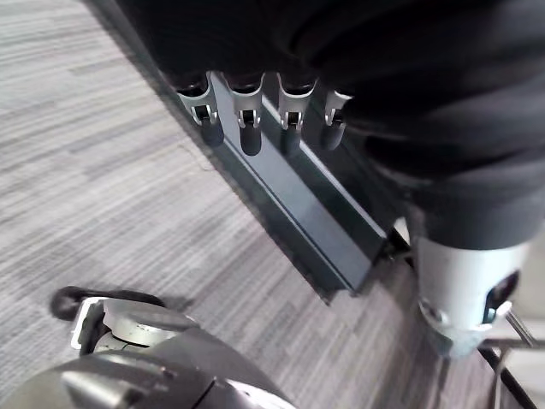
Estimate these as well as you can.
Does the spot at pixel 119,78 appear closer to the camera than the spot at pixel 54,204 in this picture? Reply YES or NO. NO
Give the 3D distance separating the spot at pixel 80,38 and the spot at pixel 119,78. Round it. Reply in plain English. Between the spot at pixel 80,38 and the spot at pixel 119,78, the distance is 13 centimetres.
Please compare the spot at pixel 123,166 and the spot at pixel 345,205 and say which is nearer to the camera. Reply in plain English. In this photo, of the spot at pixel 123,166 and the spot at pixel 345,205, the one closer to the camera is the spot at pixel 123,166.
Check whether the distance from the camera to the spot at pixel 109,127 exceeds 30 centimetres. Reply YES or NO. YES
Tell me how far it is between the spot at pixel 54,204 and the spot at pixel 345,205. Round it. Reply in plain English. distance from the spot at pixel 54,204 to the spot at pixel 345,205 is roughly 66 centimetres
